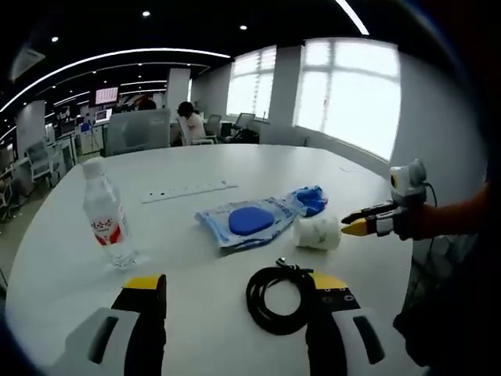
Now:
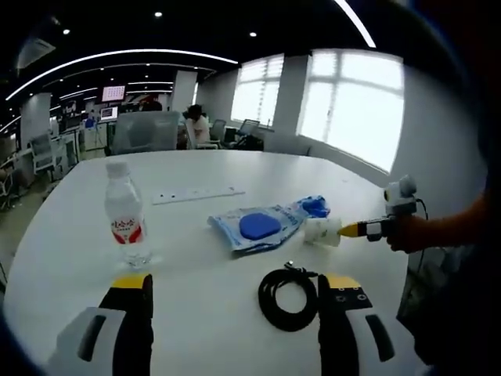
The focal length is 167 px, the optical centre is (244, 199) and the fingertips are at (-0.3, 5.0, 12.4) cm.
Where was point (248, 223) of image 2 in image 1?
[238, 218]
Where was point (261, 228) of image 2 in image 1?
[253, 222]
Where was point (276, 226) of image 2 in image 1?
[269, 220]
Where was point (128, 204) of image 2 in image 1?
[105, 204]
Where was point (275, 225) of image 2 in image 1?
[267, 218]
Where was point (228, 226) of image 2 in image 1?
[215, 222]
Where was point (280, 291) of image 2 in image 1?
[270, 291]
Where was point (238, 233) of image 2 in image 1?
[227, 229]
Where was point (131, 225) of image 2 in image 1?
[109, 226]
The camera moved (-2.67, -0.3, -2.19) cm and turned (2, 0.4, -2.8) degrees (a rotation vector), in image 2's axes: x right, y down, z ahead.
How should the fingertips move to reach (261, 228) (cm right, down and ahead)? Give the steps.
Match in image 1: (253, 222)
Lens distortion: too large to triangulate
Depth ≈ 36.4 cm
Right of the camera = (x - centre x) · depth / focal length = (261 - 244) · 36.4 / 167 = 3.7 cm
Down from the camera = (y - centre y) · depth / focal length = (228 - 199) · 36.4 / 167 = 6.3 cm
Offset = (right, down, depth) - fingertips = (3.7, 6.3, 36.4) - (-0.3, 5.0, 12.4) = (4.0, 1.3, 24.0) cm
Would closing now pinch that exact spot? no
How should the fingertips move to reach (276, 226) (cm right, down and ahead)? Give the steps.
Match in image 1: (269, 220)
Lens distortion: small
Without the rotation = (269, 220) rotated by (-2, -0.4, 2.8) degrees = (267, 227)
Parallax in x = 267 - 276 = -9 px, too small to triangulate
Depth ≈ 37.9 cm
Right of the camera ≈ 7.4 cm
Down from the camera ≈ 6.4 cm
Offset = (right, down, depth) - fingertips = (7.4, 6.4, 37.9) - (-0.3, 5.0, 12.4) = (7.7, 1.4, 25.5) cm
Would closing now pinch that exact spot? no
